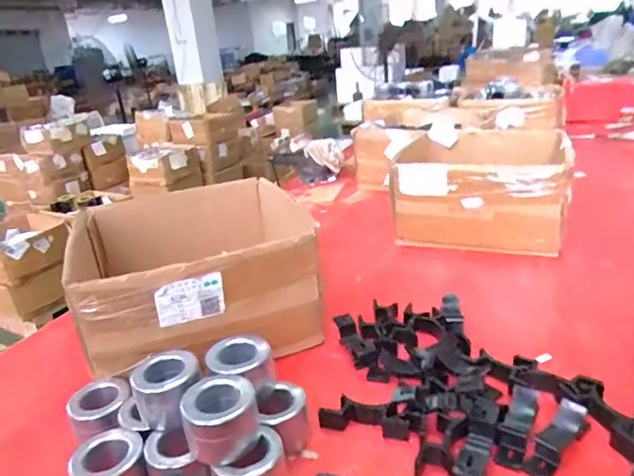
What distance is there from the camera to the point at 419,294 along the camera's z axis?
0.821 meters

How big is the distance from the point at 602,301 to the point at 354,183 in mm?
835

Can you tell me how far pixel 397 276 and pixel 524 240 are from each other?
24.2 centimetres

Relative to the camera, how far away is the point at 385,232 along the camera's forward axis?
108.2 cm

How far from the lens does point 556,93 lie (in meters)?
1.639

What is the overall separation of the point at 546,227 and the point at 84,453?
786mm

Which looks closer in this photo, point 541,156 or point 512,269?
point 512,269

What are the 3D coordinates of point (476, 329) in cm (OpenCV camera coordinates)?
(23.5, 13.5, 72.3)

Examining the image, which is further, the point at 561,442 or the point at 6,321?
the point at 6,321

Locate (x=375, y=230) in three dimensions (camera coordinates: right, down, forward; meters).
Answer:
(0.132, -0.017, 1.111)

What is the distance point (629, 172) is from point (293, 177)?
0.987 m

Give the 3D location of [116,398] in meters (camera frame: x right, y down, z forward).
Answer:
(-0.237, 0.189, 0.581)

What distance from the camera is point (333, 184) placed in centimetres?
151.1

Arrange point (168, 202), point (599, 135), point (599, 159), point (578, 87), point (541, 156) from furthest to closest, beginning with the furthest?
1. point (578, 87)
2. point (599, 135)
3. point (599, 159)
4. point (541, 156)
5. point (168, 202)

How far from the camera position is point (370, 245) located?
104.4 cm

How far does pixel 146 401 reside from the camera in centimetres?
54.3

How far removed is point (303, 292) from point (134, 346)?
0.743ft

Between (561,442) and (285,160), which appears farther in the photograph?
(285,160)

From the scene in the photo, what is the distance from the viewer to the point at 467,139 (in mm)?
1173

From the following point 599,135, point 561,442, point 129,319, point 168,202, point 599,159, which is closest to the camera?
point 561,442

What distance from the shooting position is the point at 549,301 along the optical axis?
0.776 metres

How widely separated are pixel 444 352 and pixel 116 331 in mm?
409

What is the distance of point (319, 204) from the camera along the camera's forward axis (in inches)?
52.85
